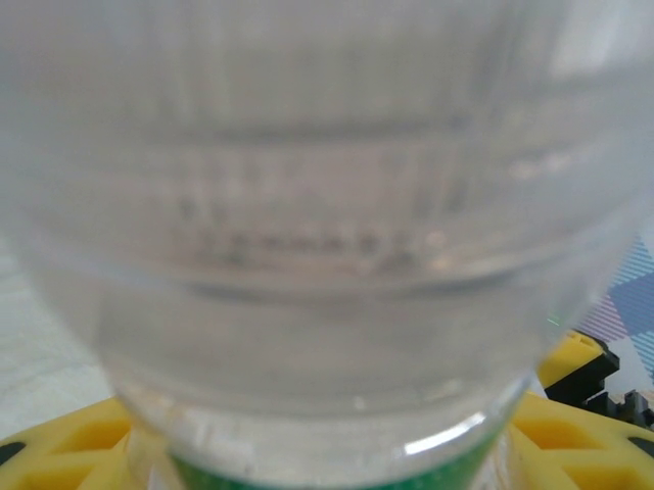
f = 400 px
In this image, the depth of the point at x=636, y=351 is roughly 677 millimetres.
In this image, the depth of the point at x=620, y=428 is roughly 67 millimetres.
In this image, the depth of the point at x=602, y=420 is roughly 69 millimetres.
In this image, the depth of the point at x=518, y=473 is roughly 56 millimetres.
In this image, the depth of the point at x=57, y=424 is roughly 68 millimetres.
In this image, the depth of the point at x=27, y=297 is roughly 385 millimetres.
